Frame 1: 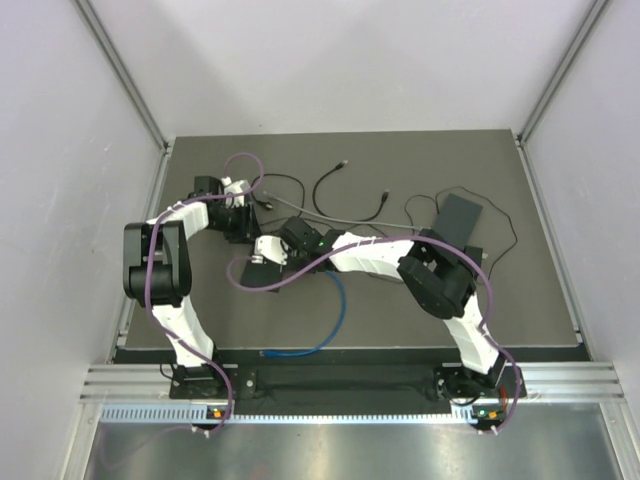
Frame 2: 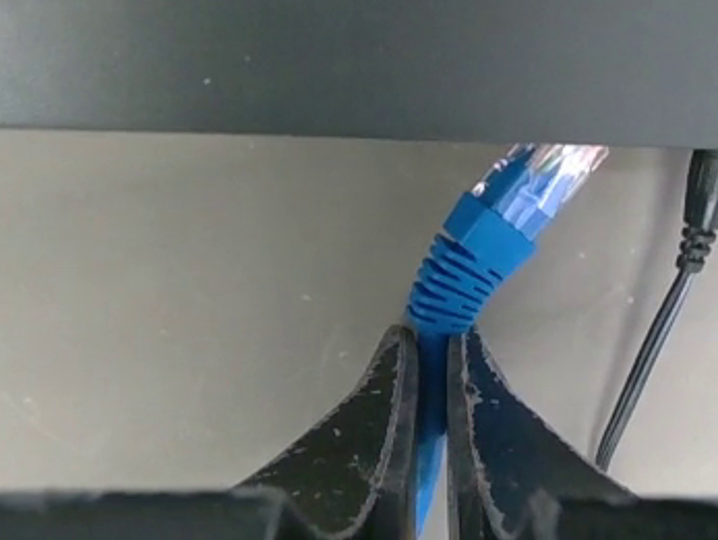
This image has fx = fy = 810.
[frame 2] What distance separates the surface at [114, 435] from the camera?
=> 14.7 cm.
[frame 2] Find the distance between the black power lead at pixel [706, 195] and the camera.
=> 13.8 cm.
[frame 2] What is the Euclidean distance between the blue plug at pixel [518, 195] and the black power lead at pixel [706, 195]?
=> 3.7 cm.
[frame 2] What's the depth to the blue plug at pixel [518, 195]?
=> 12.9 cm.
